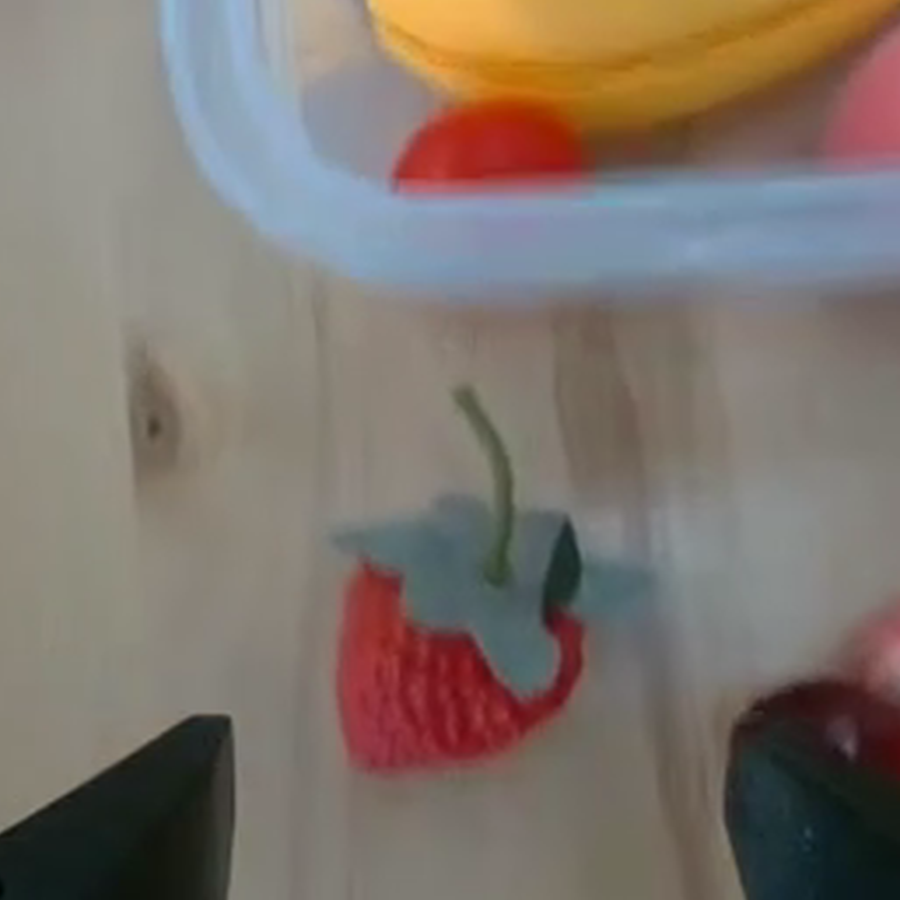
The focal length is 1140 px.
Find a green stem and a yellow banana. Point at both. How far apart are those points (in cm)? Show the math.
Green stem: at (502, 488), depth ≈ 15.6 cm
Yellow banana: at (653, 8), depth ≈ 13.7 cm
Offset across the image ≈ 5.9 cm
Depth offset = 15.6 - 13.7 = 1.9 cm
Distance = √(offset across the image² + depth offset²) = √(5.9² + 1.9²) = 6.2 cm
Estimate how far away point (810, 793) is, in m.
0.088
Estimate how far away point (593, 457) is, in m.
0.157
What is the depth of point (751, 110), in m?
0.156
